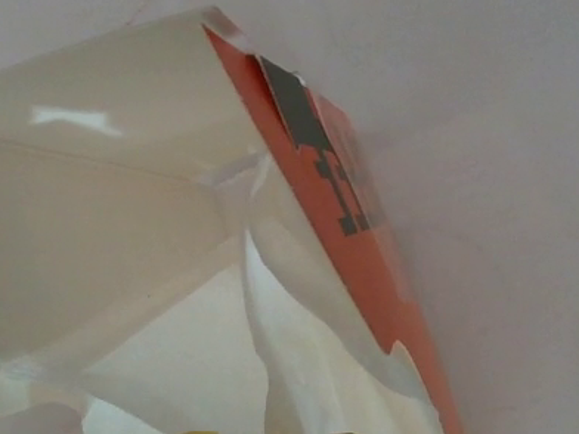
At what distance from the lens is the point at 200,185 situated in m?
0.198

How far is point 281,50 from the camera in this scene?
205 mm

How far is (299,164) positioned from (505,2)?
0.143 meters

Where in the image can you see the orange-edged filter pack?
(92,195)

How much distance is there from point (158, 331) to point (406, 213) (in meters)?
0.094

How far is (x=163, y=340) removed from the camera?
0.198 m

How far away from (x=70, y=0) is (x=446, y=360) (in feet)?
0.612

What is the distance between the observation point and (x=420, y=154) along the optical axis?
0.197 meters

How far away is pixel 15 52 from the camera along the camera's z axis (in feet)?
0.717

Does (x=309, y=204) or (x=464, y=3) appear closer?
(x=309, y=204)

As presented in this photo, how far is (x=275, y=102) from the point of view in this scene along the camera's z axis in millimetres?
91

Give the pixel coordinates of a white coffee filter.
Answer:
(240, 357)

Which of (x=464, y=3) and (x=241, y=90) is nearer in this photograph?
(x=241, y=90)

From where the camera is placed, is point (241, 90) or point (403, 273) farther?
point (403, 273)

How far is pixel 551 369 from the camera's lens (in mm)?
186

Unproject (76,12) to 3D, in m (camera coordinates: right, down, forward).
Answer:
(-0.079, -0.076, 0.216)

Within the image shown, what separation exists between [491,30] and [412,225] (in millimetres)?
69

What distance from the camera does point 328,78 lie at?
0.202 m

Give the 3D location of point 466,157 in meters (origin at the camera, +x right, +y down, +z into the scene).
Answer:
(0.058, -0.019, 0.195)
